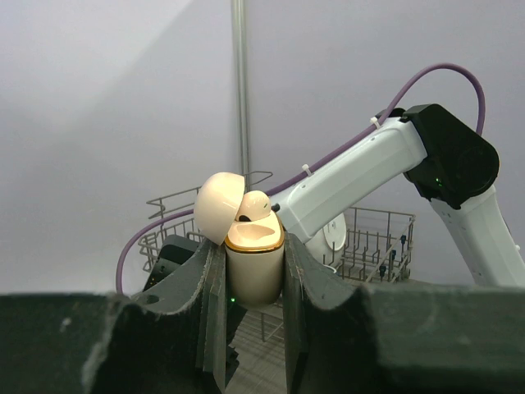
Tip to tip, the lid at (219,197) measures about 2.3 cm.
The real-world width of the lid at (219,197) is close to 1.5 cm.
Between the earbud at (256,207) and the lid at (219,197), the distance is 2.0 cm.
